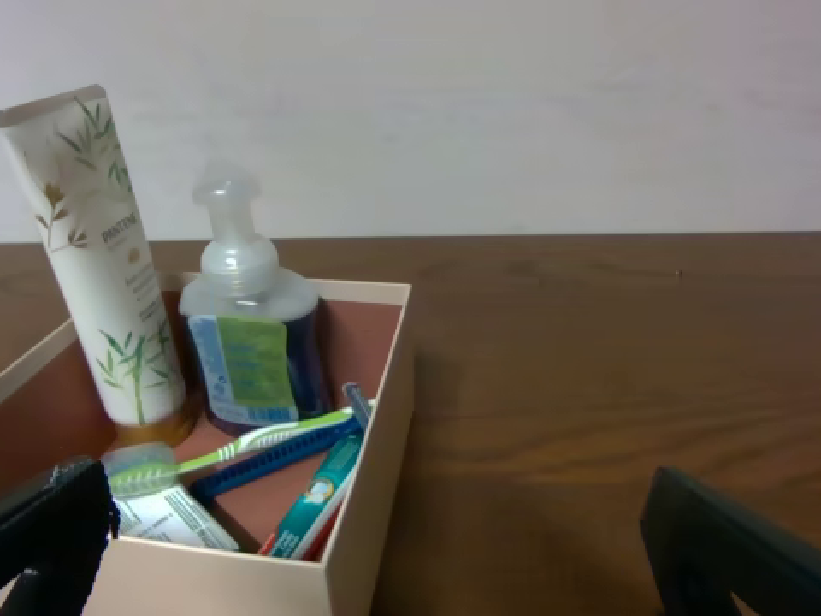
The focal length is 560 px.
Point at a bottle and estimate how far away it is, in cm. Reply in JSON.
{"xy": [250, 300], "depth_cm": 29.6}
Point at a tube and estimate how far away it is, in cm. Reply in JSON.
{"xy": [57, 129], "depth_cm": 25.9}
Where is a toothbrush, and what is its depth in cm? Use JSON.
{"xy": [147, 476], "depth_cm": 27.6}
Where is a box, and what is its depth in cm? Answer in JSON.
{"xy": [29, 421], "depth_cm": 28.8}
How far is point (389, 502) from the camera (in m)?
0.283
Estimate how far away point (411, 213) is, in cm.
60.4
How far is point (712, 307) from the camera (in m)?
0.461
